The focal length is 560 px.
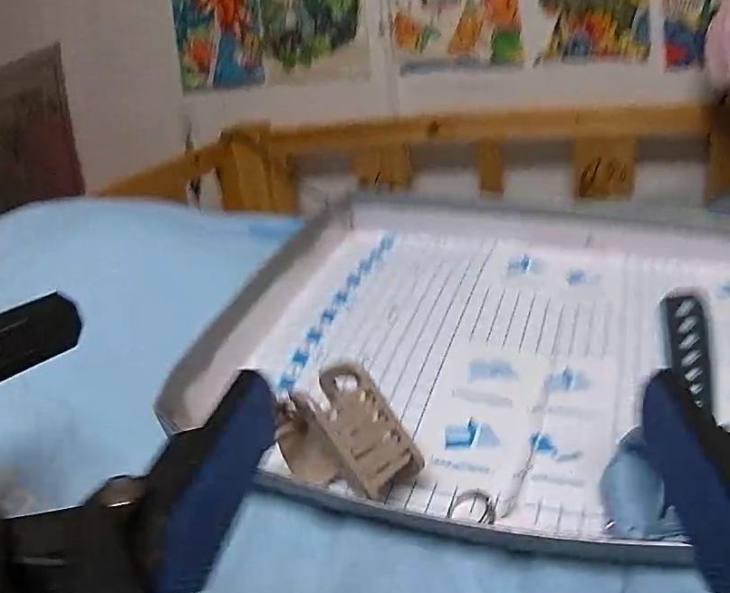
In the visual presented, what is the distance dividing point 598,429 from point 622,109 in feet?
2.88

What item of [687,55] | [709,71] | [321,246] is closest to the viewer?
[321,246]

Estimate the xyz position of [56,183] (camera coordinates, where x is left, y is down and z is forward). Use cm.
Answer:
(101.0, -32.7, 157.9)

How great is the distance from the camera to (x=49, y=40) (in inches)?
53.48

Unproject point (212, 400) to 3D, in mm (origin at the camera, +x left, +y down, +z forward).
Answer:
(88, 60, 309)

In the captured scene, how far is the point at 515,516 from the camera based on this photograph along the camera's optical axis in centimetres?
22.6

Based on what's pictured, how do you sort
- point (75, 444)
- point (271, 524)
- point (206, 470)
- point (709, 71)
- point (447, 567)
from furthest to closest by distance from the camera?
point (709, 71), point (75, 444), point (271, 524), point (447, 567), point (206, 470)

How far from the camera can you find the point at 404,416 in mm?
285

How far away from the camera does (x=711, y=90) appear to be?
2.883ft

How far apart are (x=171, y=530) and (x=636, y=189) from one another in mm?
1105

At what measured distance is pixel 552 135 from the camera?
98.0cm

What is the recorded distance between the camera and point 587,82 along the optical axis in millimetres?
964

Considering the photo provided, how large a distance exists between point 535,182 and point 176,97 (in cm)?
89.8

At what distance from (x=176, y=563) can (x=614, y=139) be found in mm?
1060

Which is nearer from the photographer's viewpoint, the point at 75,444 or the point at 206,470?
the point at 206,470

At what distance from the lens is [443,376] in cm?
30.3

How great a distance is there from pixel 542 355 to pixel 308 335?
0.14 meters

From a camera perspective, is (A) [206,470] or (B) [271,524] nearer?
(A) [206,470]

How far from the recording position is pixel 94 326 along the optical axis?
358 mm

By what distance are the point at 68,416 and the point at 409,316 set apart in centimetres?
22.6

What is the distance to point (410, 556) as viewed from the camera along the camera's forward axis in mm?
222

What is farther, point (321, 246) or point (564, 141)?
point (564, 141)

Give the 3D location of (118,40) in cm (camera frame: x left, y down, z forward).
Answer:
(68.7, -65.1, 127.6)
